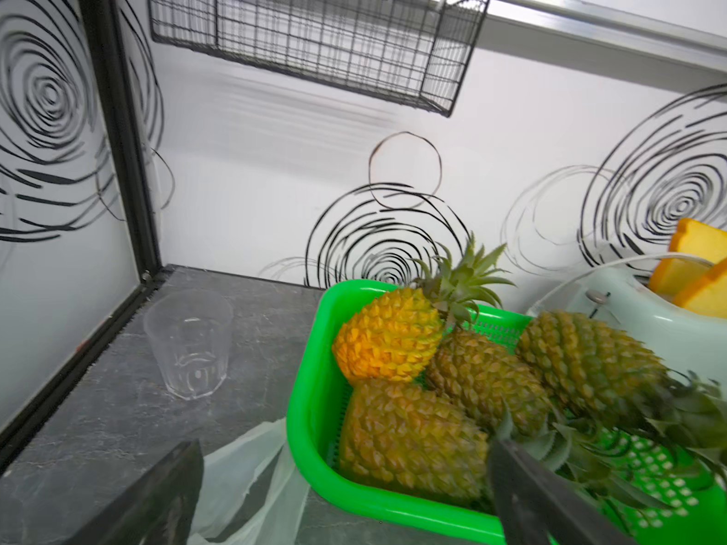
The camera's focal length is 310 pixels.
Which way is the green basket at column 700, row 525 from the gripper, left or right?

Hmm, right.

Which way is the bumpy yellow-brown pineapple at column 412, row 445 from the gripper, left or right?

Hmm, right.

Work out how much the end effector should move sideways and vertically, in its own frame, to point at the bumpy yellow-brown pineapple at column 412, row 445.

The gripper should go 5.4 centimeters to the right and 13.2 centimeters down.

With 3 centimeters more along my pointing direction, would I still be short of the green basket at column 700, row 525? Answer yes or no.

Yes.

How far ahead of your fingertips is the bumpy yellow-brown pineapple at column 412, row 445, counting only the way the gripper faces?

Approximately 9.9 centimeters.

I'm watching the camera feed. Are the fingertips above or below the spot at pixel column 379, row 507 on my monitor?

In the photo, the fingertips are above the spot at pixel column 379, row 507.

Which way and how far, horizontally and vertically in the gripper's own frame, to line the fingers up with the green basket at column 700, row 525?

To line the gripper up with the green basket at column 700, row 525 in its own frame, it should move 29.5 centimeters to the right and 19.6 centimeters down.

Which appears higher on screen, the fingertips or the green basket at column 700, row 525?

The fingertips are higher in the shot.

